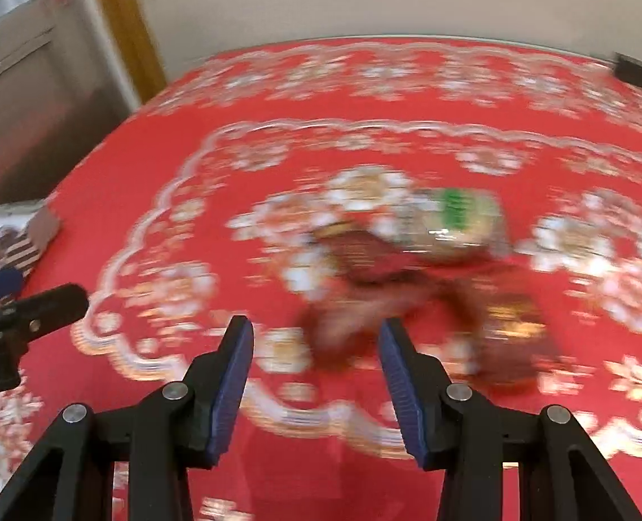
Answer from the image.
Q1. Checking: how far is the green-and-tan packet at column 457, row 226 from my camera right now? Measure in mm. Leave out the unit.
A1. 186

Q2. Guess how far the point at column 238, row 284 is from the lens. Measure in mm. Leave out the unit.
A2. 215

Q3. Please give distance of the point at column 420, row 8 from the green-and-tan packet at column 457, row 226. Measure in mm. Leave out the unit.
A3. 495

